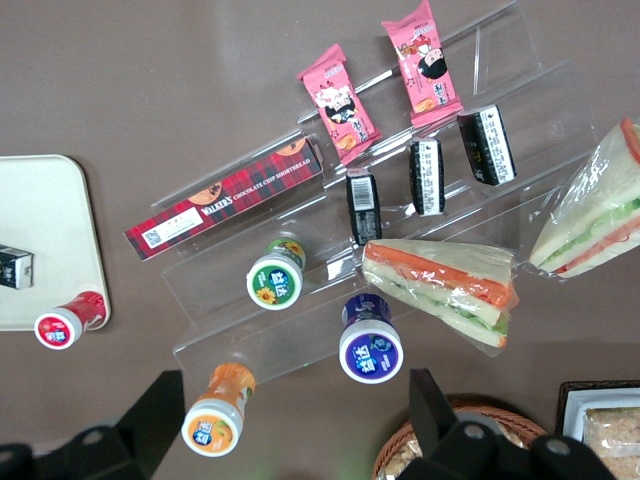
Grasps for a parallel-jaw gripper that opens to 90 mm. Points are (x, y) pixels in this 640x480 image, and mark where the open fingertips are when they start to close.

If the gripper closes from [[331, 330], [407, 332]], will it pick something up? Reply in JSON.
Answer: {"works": true}

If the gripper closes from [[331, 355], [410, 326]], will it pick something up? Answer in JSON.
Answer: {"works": true}

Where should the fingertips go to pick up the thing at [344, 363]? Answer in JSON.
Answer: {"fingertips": [[329, 342], [409, 334]]}

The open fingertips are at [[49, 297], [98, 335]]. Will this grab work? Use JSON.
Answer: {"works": true}

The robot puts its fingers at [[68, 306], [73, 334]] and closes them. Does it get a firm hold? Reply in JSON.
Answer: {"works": false, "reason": "too_narrow"}

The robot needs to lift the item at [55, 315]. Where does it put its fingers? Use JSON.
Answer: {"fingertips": [[51, 300], [87, 341]]}

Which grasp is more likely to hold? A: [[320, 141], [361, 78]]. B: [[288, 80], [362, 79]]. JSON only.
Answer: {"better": "B", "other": "blocked"}

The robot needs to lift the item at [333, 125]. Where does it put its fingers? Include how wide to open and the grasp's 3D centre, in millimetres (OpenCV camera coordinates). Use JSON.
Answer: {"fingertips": [[298, 106], [362, 73]], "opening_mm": 84, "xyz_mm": [7, -180, 458]}

